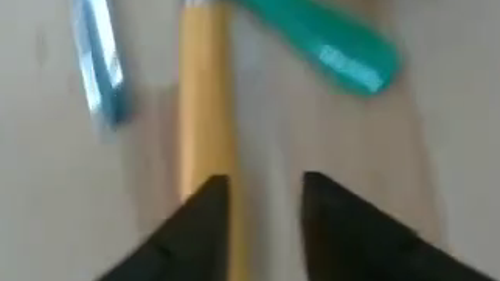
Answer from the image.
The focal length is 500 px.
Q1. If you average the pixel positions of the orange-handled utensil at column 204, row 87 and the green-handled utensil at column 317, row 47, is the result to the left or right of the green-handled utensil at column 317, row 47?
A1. left

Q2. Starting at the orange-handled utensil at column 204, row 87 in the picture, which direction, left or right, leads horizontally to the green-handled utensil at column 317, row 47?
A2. right

